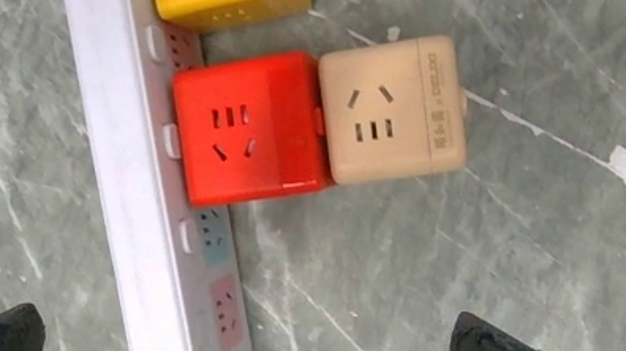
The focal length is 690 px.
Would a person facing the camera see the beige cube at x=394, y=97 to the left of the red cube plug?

yes

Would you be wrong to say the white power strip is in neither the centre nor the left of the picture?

yes

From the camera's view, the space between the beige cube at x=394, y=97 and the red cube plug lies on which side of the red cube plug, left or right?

right

